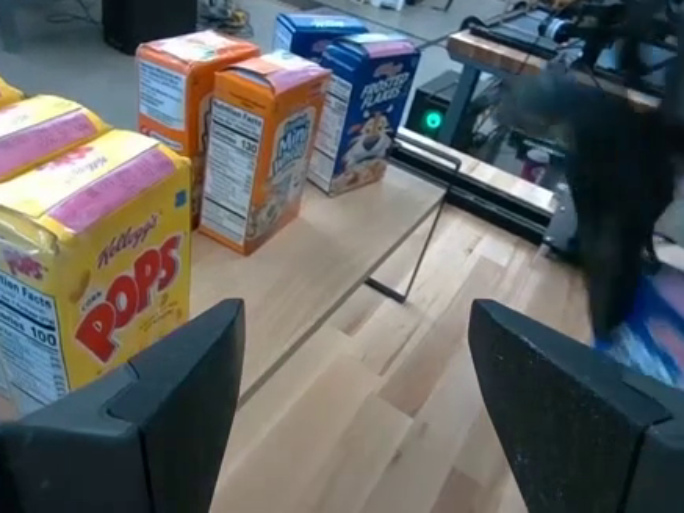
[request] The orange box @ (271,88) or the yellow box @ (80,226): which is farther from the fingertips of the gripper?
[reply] The orange box.
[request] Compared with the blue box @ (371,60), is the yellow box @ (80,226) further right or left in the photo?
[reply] Left.
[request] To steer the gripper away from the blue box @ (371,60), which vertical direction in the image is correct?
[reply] Down.
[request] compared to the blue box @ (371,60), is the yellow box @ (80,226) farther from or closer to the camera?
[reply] Closer.
